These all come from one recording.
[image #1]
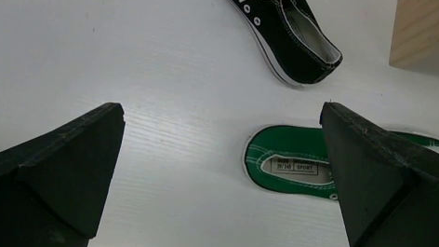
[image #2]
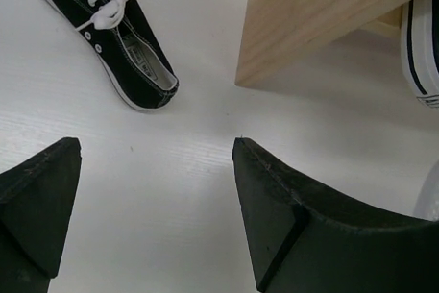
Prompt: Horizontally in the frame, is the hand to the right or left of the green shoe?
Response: Left

